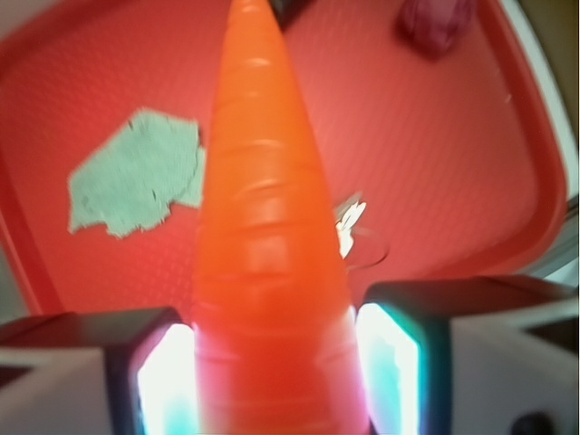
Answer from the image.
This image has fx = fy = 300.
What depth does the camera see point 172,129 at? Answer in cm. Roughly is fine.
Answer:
20 cm
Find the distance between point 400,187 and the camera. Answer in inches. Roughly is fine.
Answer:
9 in
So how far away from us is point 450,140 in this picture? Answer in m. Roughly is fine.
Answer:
0.22 m
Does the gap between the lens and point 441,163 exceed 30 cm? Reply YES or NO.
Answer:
NO
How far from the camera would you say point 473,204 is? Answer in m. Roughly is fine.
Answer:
0.22 m
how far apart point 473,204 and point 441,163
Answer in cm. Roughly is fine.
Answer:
4 cm
